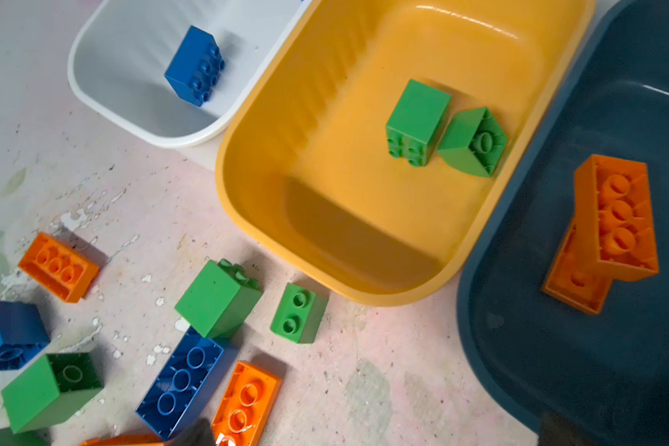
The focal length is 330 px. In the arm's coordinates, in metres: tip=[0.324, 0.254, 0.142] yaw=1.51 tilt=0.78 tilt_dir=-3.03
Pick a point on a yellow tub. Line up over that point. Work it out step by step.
Yellow tub: at (467, 14)
Where the gripper would land: (402, 387)
Error right in the image ≈ 0.063 m
Error up in the image ≈ 0.264 m
Image right, in the arm's axes = (cos(yaw), sin(yaw)) = (cos(1.51), sin(1.51)) = (0.061, 0.998)
Image up, in the arm's axes = (-sin(yaw), cos(yaw)) = (-0.998, 0.061)
Move = error right × image right + error up × image up = 0.063 × (0.061, 0.998) + 0.264 × (-0.998, 0.061) = (-0.260, 0.079) m
Target = tip + move = (0.324, 0.254) + (-0.260, 0.079) = (0.064, 0.333) m
Length of the move = √((-0.260)² + 0.079²) = 0.272 m
Already lined up (within 0.02 m)? 0.272 ≥ 0.02, so no
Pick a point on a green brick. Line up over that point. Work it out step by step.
Green brick: at (56, 384)
Where the gripper would land: (402, 387)
Error right in the image ≈ -0.232 m
Error up in the image ≈ 0.003 m
Image right, in the arm's axes = (cos(yaw), sin(yaw)) = (cos(1.51), sin(1.51)) = (0.061, 0.998)
Image up, in the arm's axes = (-sin(yaw), cos(yaw)) = (-0.998, 0.061)
Move = error right × image right + error up × image up = -0.232 × (0.061, 0.998) + 0.003 × (-0.998, 0.061) = (-0.017, -0.231) m
Target = tip + move = (0.324, 0.254) + (-0.017, -0.231) = (0.307, 0.023) m
Length of the move = √((-0.017)² + (-0.231)²) = 0.232 m
Already lined up (within 0.02 m)? 0.232 ≥ 0.02, so no
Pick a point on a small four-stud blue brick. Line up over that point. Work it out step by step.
Small four-stud blue brick: at (196, 65)
Where the gripper would land: (402, 387)
Error right in the image ≈ -0.164 m
Error up in the image ≈ 0.238 m
Image right, in the arm's axes = (cos(yaw), sin(yaw)) = (cos(1.51), sin(1.51)) = (0.061, 0.998)
Image up, in the arm's axes = (-sin(yaw), cos(yaw)) = (-0.998, 0.061)
Move = error right × image right + error up × image up = -0.164 × (0.061, 0.998) + 0.238 × (-0.998, 0.061) = (-0.248, -0.149) m
Target = tip + move = (0.324, 0.254) + (-0.248, -0.149) = (0.076, 0.105) m
Length of the move = √((-0.248)² + (-0.149)²) = 0.289 m
Already lined up (within 0.02 m)? 0.289 ≥ 0.02, so no
